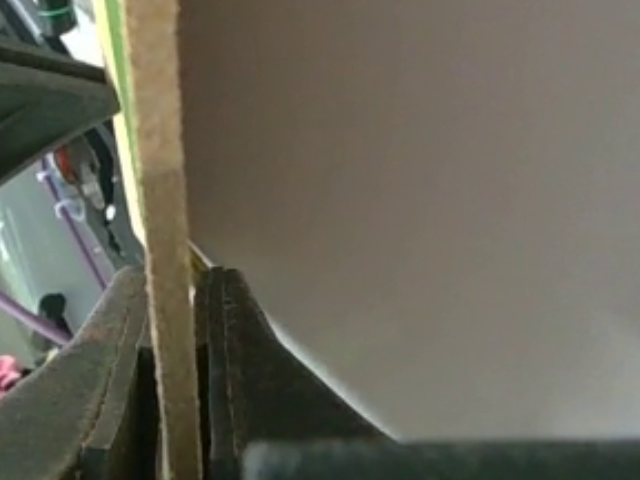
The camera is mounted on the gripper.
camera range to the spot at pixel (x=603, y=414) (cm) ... 20.8
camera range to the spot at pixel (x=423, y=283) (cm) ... 24.3
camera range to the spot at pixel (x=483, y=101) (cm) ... 19.9
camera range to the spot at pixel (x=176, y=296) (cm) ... 8.1
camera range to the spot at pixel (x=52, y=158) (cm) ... 64.5
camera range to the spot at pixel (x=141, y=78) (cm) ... 7.0
